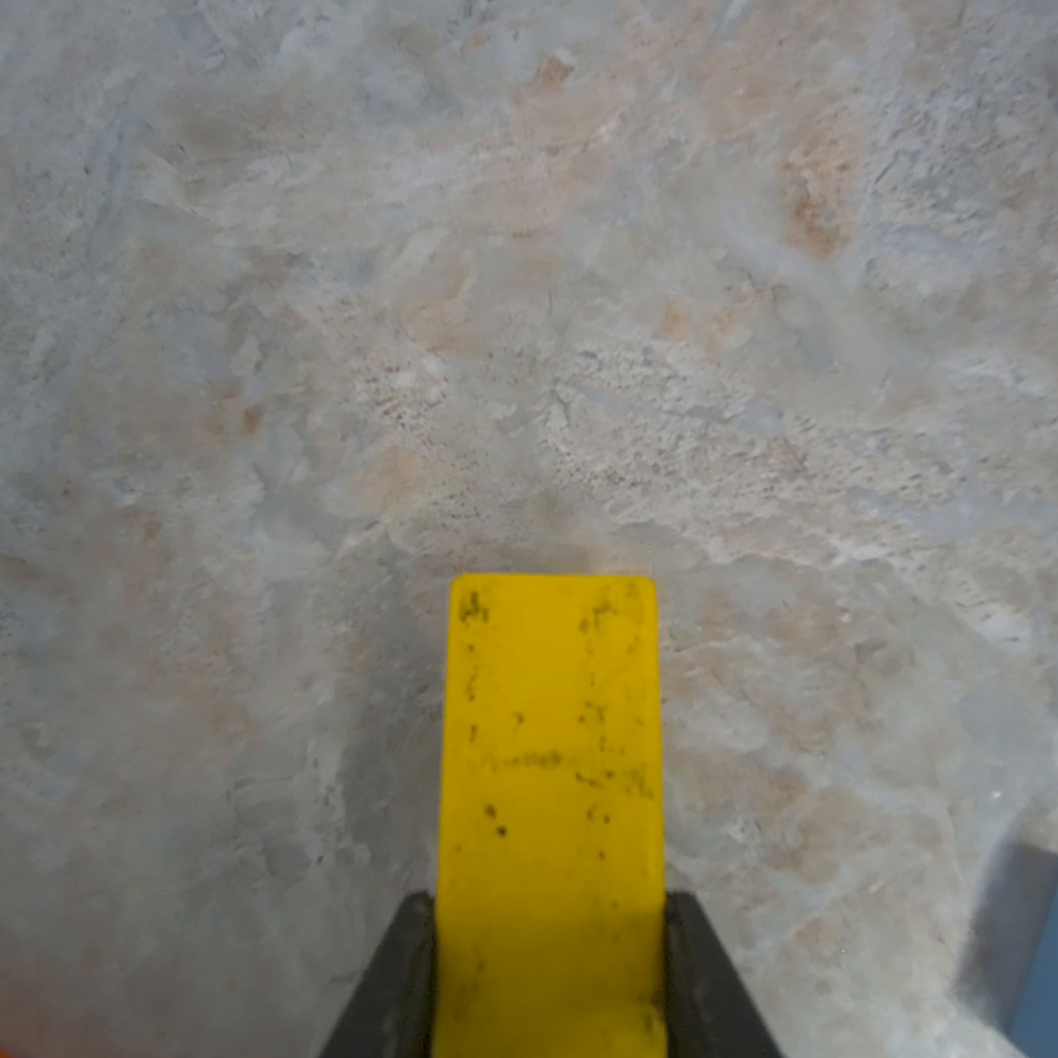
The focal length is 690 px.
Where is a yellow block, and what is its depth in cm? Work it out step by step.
Location: (548, 1048)
Endpoints: (439, 856), (662, 856)
Size in pixels = 662 - 439 = 223 px
Physical size ≈ 2.9 cm
Distance from the camera = focal length × physical size / size in pixels = 690 × 2.9 / 223 = 9.0 cm
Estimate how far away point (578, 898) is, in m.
0.087
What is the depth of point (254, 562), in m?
0.127
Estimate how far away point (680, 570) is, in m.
0.125
